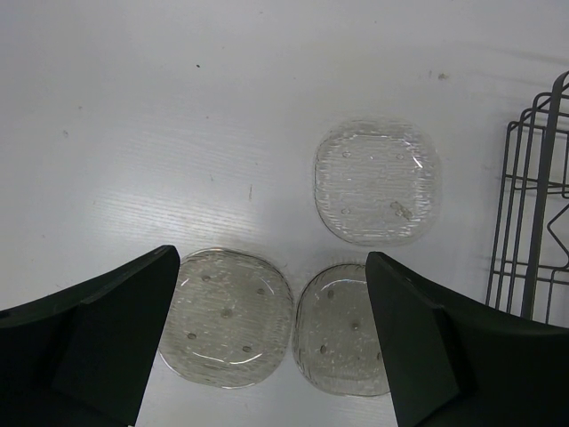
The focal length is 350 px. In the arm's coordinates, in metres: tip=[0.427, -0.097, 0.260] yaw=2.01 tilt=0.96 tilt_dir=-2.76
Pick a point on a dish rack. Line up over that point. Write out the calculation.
Dish rack: pixel (528, 280)
Going straight down, the gripper lands at: (262, 248)
Offset right in the picture ≈ 0.227 m
Offset up in the picture ≈ -0.026 m
Picture right, in the arm's axes = (cos(yaw), sin(yaw)) = (cos(2.01), sin(2.01)) = (-0.425, 0.905)
Picture up, in the arm's axes = (-sin(yaw), cos(yaw)) = (-0.905, -0.425)
Move = offset right × picture right + offset up × picture up = 0.227 × (-0.425, 0.905) + (-0.026) × (-0.905, -0.425) = (-0.073, 0.216) m
Goal = tip + move = (0.427, -0.097) + (-0.073, 0.216) = (0.354, 0.119) m
Length of the move = √((-0.073)² + 0.216²) = 0.228 m
Lined up already (within 0.02 m)? 0.228 ≥ 0.02, so no
